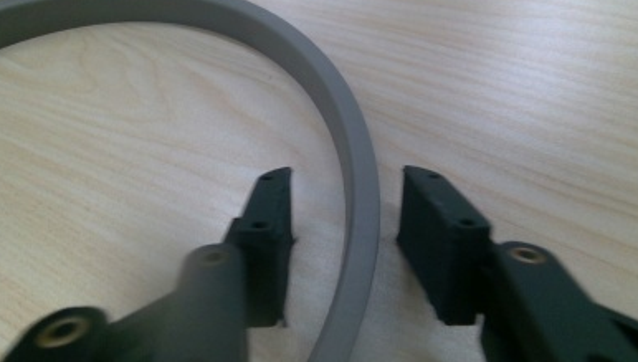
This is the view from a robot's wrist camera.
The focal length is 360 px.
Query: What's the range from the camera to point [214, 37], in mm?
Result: 159 mm
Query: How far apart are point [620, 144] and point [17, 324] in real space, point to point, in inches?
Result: 7.9 in
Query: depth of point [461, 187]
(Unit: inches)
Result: 4.7 in
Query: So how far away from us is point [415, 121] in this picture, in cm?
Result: 13.4 cm
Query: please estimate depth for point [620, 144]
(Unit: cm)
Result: 12.8 cm
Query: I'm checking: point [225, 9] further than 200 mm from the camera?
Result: Nope
